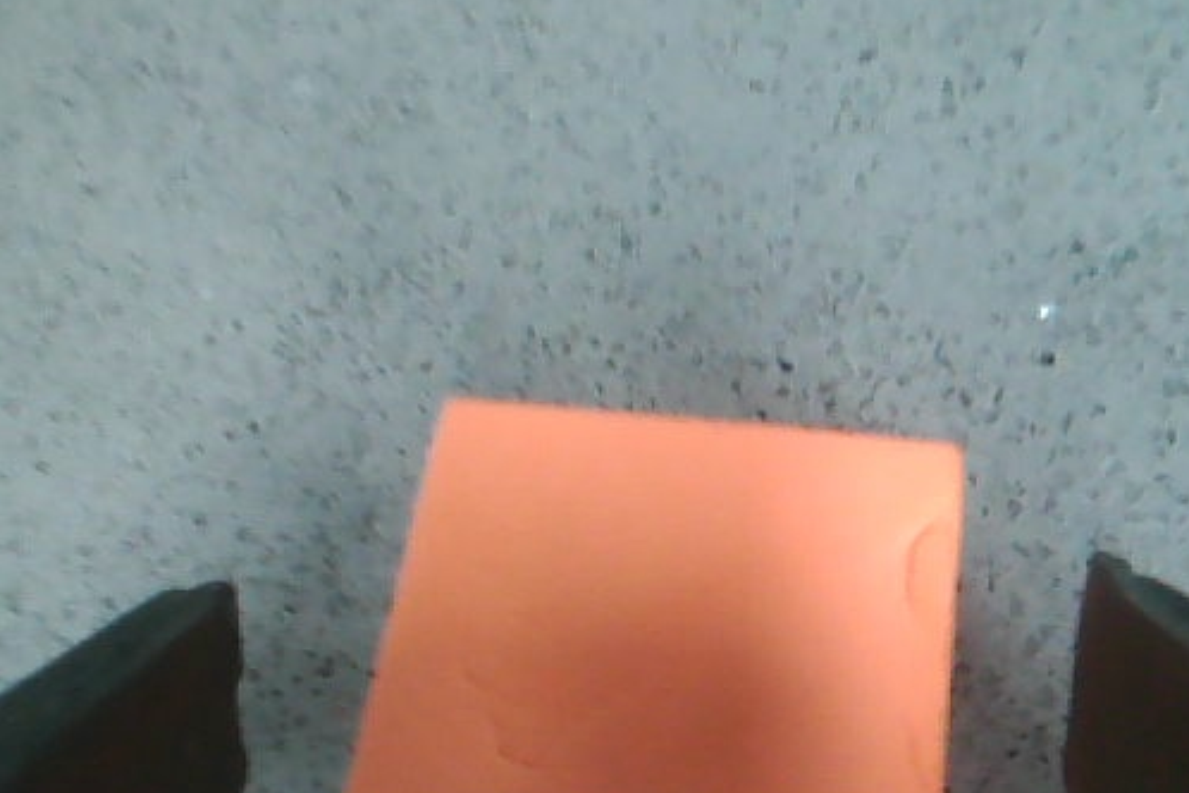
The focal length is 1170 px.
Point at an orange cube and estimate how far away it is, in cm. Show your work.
Position in the image: (650, 772)
Endpoints: (373, 686), (944, 735)
Apparent span = √((944 - 373)² + (735 - 686)²) = 573 px
Physical span ≈ 6.1 cm
Distance from the camera = focal length × physical span / apparent span = 1170 × 6.1 / 573 = 12.5 cm
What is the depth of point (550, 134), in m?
0.22
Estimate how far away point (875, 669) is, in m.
0.12
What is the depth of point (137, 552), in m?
0.21
